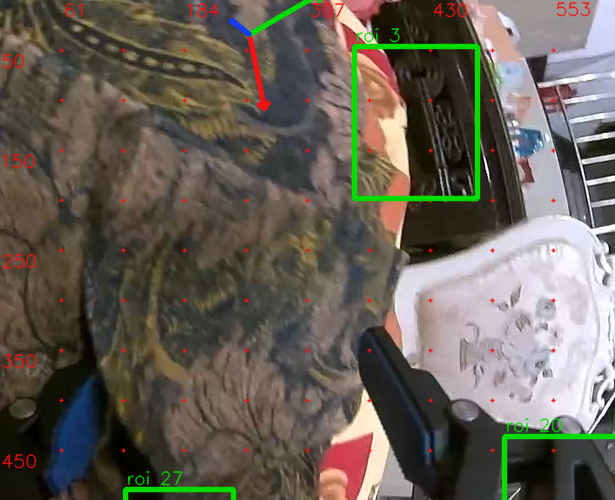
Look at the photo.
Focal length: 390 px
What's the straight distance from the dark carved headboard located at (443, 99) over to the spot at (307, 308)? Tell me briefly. Somewhere around 103 centimeters.
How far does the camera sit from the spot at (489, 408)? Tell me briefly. 68 centimeters.
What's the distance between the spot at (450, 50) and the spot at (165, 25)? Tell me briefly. Looks like 114 centimeters.
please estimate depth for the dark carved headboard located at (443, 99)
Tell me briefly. Estimated at 100 centimeters.
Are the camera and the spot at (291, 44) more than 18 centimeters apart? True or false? false
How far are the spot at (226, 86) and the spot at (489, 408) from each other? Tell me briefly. Close to 79 centimeters.
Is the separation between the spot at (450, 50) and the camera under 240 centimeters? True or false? true
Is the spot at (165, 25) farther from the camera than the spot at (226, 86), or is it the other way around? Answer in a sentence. The spot at (226, 86) is deeper.
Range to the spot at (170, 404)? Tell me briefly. Maybe 11 centimeters.
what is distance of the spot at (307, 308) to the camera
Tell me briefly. Approximately 17 centimeters.
